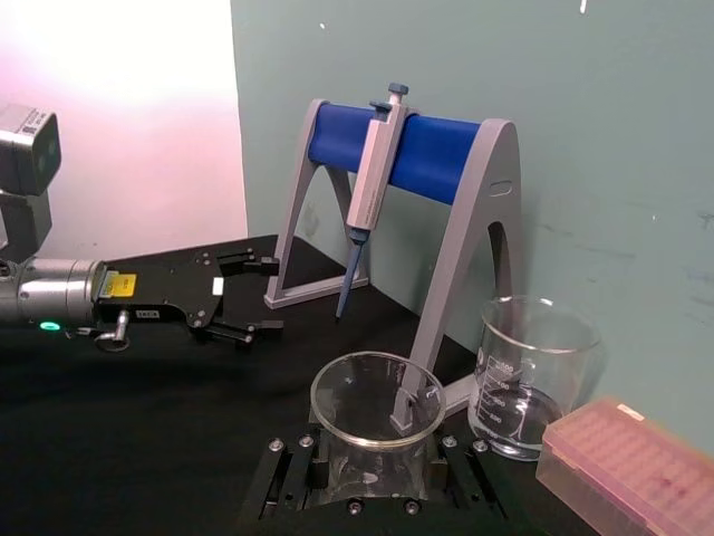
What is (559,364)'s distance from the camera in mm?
338

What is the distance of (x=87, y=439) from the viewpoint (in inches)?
15.07

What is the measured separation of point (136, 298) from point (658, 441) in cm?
42.7

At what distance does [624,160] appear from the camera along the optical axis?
0.348 m

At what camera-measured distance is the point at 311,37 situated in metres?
0.711

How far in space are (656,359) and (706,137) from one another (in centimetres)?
17.4

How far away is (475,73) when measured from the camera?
0.454 m

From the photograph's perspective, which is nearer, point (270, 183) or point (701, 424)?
point (701, 424)

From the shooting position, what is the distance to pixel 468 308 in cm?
53.4

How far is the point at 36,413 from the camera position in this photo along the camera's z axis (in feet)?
1.342

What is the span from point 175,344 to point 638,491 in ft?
1.533

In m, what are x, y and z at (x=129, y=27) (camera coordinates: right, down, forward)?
(-0.455, -0.489, 0.883)

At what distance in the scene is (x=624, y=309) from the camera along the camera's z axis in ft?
1.220

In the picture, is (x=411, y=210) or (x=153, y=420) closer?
(x=153, y=420)

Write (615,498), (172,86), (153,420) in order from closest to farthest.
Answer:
(615,498) < (153,420) < (172,86)

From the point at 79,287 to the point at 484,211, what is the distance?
1.071 ft

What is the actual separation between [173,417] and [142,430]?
0.028 meters

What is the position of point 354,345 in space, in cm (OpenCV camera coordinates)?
(0.0, 9.5, 53.7)

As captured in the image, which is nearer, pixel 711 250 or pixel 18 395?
pixel 711 250

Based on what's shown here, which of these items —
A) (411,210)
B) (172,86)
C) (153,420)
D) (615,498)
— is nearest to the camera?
(615,498)

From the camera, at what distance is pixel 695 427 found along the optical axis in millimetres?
342

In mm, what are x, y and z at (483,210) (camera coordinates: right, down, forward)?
(104, -46, 353)

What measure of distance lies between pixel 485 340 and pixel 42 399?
426 mm
